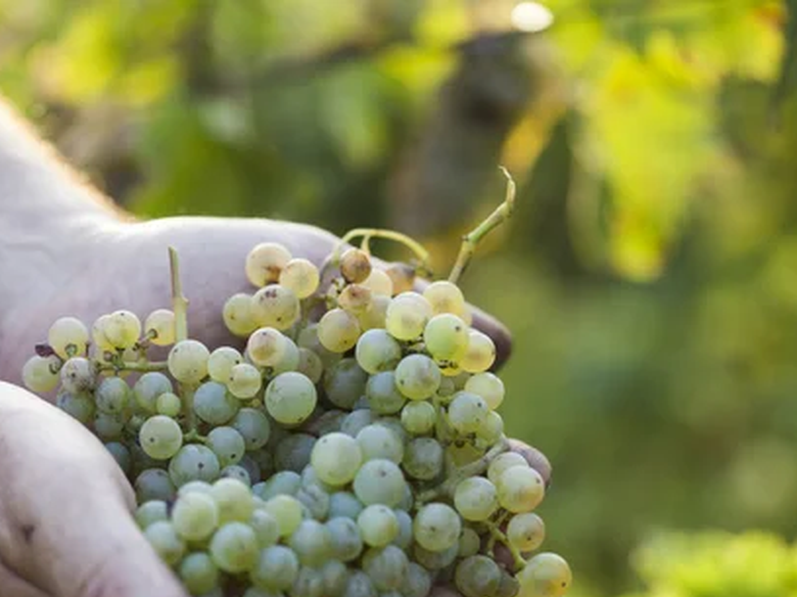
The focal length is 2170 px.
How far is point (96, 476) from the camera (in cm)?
55.2
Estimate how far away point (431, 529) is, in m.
0.581
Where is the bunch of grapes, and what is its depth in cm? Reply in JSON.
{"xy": [318, 445], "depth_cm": 58.2}
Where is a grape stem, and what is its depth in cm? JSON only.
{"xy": [484, 229], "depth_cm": 63.7}
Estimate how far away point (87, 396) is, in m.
0.616
